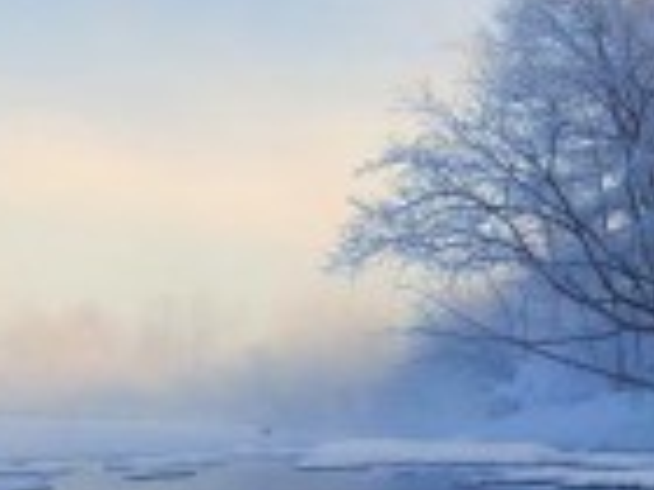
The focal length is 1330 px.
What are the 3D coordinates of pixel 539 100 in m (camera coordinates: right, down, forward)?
(4.05, -2.67, 24.65)

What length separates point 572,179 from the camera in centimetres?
2532

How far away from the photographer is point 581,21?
2447 cm

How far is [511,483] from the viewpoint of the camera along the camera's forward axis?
1762 centimetres

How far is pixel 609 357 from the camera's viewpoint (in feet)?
116

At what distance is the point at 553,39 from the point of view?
24761mm

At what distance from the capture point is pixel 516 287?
28.0 metres

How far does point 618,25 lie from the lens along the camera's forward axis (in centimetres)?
2408

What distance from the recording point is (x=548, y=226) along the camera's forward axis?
25.3m

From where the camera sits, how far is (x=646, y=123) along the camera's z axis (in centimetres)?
2472
